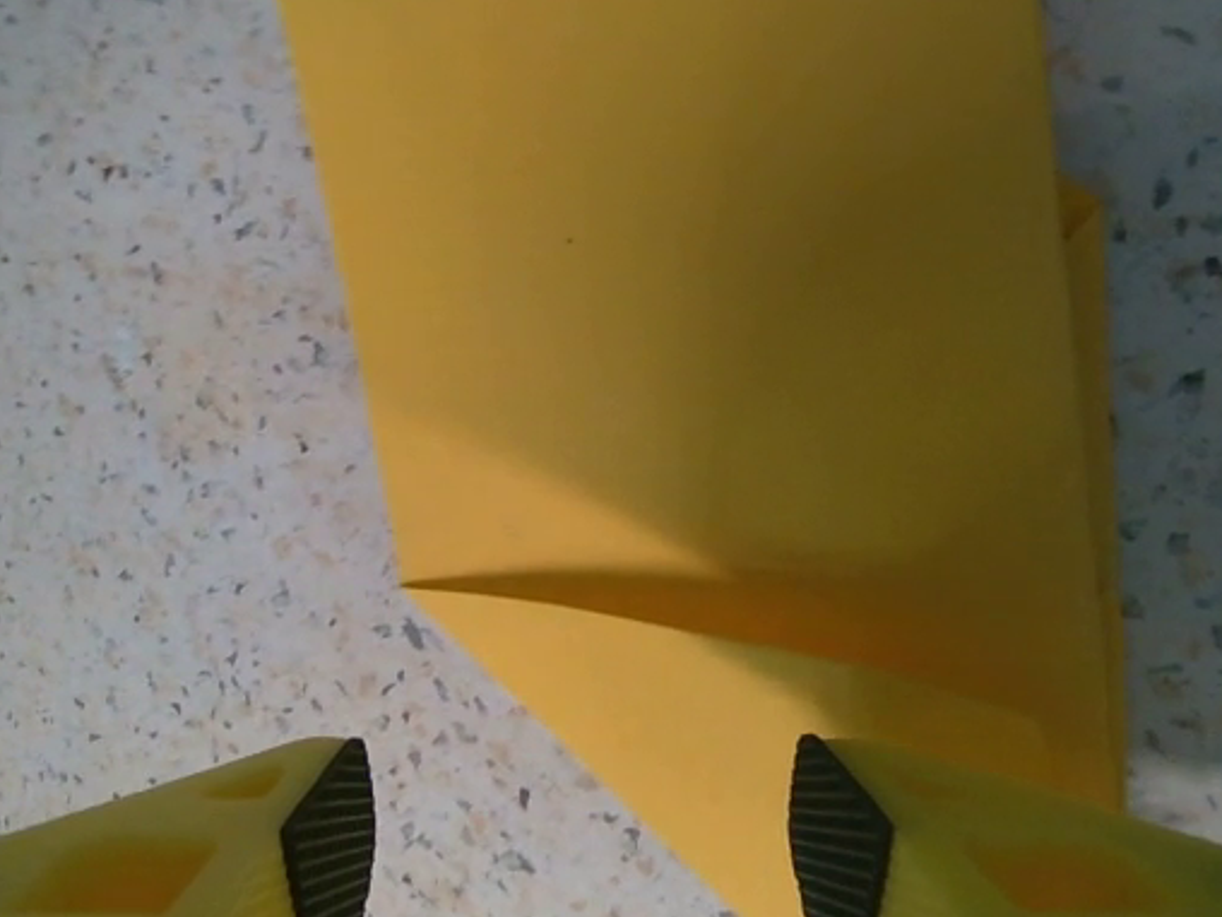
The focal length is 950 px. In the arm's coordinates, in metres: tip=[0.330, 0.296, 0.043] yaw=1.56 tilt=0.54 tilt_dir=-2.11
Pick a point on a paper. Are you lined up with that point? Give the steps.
Paper: pixel (679, 131)
Spot straight below the gripper: (697, 661)
Error right in the image: about -0.003 m
Error up in the image: about 0.065 m
Image right, in the arm's axes = (cos(yaw), sin(yaw)) = (cos(1.56), sin(1.56)) = (0.011, 1.000)
Image up, in the arm's axes = (-sin(yaw), cos(yaw)) = (-1.000, 0.011)
Move = error right * image right + error up * image up = -0.003 * (0.011, 1.000) + 0.065 * (-1.000, 0.011) = (-0.065, -0.002) m
Goal = tip + move = (0.330, 0.296) + (-0.065, -0.002) = (0.265, 0.294) m
Distance to move = sqrt((-0.065)^2 + (-0.002)^2) = 0.065 m
Lined up (within 0.02 m)? 0.065 >= 0.02, so no
